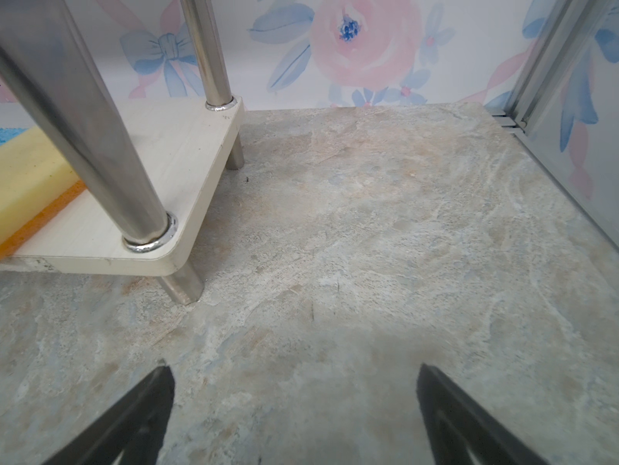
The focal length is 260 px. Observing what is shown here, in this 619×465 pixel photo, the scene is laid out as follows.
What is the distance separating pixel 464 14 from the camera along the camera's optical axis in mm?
340

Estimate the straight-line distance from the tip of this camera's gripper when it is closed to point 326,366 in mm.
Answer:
78

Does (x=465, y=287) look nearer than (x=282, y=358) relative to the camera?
No

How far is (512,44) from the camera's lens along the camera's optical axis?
0.359 metres

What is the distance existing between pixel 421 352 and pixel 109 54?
0.525 m

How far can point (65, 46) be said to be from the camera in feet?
0.280

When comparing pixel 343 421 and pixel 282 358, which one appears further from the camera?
pixel 282 358

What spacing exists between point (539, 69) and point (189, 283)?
1.584 feet

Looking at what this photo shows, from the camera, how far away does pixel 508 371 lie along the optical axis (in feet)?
0.536

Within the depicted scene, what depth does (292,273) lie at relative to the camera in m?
0.208

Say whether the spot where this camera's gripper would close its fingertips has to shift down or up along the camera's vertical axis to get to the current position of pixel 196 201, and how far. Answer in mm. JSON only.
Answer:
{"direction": "up", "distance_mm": 69}

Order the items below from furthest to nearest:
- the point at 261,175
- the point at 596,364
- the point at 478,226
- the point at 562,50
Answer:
the point at 562,50 → the point at 261,175 → the point at 478,226 → the point at 596,364

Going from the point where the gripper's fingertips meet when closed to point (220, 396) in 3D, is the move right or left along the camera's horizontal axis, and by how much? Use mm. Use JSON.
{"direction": "left", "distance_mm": 47}

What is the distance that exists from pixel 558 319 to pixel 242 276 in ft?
0.732

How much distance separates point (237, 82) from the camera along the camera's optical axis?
393 mm

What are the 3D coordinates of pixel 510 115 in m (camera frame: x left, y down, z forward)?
(-0.291, -0.159, 0.396)

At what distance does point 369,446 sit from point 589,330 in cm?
16.1

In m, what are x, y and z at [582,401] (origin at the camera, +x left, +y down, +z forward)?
(-0.151, 0.088, 0.154)

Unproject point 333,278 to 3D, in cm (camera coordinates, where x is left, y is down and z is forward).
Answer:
(-1.7, 3.4, 20.5)

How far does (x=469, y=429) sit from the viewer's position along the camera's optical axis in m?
0.069

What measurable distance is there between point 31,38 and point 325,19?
35.1cm

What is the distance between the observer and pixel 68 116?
3.59 inches

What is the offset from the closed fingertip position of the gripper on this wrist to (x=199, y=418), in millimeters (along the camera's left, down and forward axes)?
(57, 50, 52)

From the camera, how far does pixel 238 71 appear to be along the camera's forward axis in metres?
0.383

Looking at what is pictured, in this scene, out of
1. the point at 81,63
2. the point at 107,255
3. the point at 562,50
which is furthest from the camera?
the point at 562,50

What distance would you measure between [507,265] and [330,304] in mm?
143

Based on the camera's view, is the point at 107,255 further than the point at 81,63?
Yes
